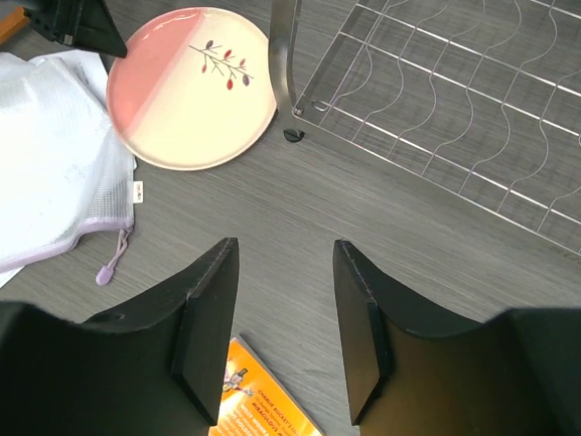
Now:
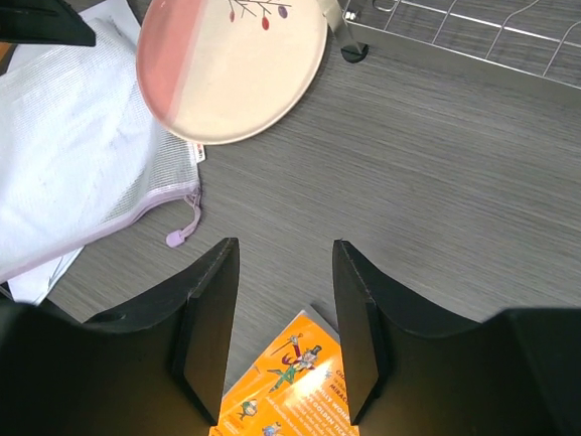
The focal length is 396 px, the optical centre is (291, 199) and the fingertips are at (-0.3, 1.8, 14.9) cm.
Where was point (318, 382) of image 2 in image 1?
[242, 400]
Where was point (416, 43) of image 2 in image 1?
[340, 139]
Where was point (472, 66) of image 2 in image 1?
[377, 162]
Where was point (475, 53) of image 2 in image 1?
[380, 151]
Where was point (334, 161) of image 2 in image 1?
[270, 216]
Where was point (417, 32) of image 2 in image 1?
[340, 128]
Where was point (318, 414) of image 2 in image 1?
[239, 429]
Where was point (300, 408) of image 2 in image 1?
[224, 424]
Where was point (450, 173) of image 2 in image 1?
[357, 235]
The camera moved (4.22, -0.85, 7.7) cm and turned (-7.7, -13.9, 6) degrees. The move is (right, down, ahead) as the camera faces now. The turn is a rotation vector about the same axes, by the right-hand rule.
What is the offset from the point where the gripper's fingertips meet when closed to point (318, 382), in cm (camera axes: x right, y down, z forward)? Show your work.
Match in image 1: (242, 400)
Lens distortion: small
With the camera's turn undone = (242, 400) rotated by (7.7, 13.9, -6) degrees = (356, 337)
Shift in y = 337 - 382 = -45 px
Pixels from centre = 337 - 199 = 138 px
Depth = (focal length × move down - pixels from centre × move ahead) / shift = (396 × (-0.85) - 138 × 7.7) / (-45) = (-336.6 - 1062.6) / (-45) = -1399.2 / (-45) = 31.1 cm
Right of the camera = (x - centre x) × depth / focal length = (318 - 291) × 31.1 / 396 = 2.1 cm
Down from the camera = (y - centre y) × depth / focal length = (382 - 199) × 31.1 / 396 = 14.4 cm
Offset = (right, down, depth) - fingertips = (2.1, 14.4, 31.1) - (-0.3, 1.8, 14.9) = (2.4, 12.6, 16.2) cm
Between the fingers? no
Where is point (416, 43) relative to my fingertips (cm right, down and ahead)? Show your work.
Match in image 1: (340, 139)
Lens distortion: small, but the shift is too small to rely on once the turn is undone
Depth by eye ≈ 26.3 cm
Right of the camera ≈ 8.4 cm
Down from the camera ≈ -10.5 cm
Offset = (right, down, depth) - fingertips = (8.4, -10.5, 26.3) - (-0.3, 1.8, 14.9) = (8.7, -12.3, 11.4) cm
Between the fingers? no
